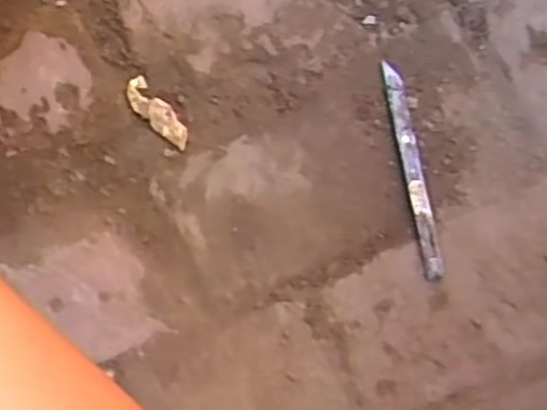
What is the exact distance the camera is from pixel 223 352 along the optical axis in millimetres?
509

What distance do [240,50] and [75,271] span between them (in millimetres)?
190

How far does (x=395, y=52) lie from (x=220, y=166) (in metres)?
0.14

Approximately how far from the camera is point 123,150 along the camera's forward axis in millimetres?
495

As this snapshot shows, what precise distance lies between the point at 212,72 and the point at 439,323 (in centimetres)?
22.3

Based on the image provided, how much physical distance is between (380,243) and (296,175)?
0.234 feet

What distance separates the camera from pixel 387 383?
49.5 cm

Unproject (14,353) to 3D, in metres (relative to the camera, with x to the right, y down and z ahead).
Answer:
(-0.076, 0.043, 0.219)

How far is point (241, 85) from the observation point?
1.565ft

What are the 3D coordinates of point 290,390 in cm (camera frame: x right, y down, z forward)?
(1.2, 12.8, 50.6)

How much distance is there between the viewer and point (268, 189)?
0.49 metres

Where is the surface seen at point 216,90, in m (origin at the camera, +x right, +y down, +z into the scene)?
(-0.037, -0.074, 0.479)

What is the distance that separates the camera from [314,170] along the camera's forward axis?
0.48m

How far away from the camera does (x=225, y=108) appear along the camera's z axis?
481mm

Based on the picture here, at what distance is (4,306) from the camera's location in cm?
22.4

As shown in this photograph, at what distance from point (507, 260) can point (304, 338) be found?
5.68 inches

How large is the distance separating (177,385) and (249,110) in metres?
0.20

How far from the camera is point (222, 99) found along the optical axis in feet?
1.57
